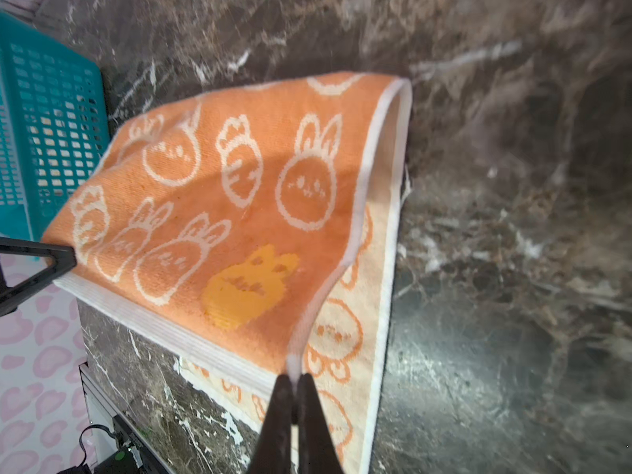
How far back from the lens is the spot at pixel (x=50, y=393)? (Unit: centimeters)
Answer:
Approx. 59.0 centimetres
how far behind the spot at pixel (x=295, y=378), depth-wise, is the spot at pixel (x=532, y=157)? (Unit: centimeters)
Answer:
Approx. 3.9 centimetres
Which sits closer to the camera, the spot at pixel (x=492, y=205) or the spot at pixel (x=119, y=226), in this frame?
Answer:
The spot at pixel (x=492, y=205)
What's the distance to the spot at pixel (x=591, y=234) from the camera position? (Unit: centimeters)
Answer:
Approx. 12.6 centimetres
